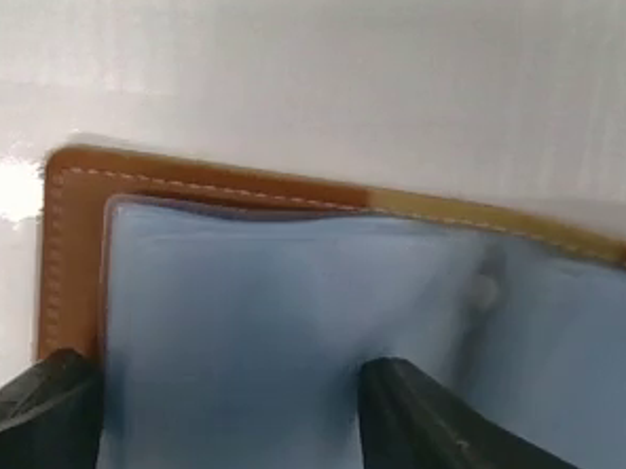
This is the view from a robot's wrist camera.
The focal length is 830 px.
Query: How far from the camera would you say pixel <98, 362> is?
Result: 153 mm
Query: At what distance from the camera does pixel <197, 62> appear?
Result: 143 mm
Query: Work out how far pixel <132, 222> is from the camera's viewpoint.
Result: 143 mm
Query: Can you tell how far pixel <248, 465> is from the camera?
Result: 154 mm
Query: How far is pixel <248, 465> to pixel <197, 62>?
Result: 75 mm
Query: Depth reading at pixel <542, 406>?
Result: 151 mm
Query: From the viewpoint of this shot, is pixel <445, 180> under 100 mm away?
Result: No
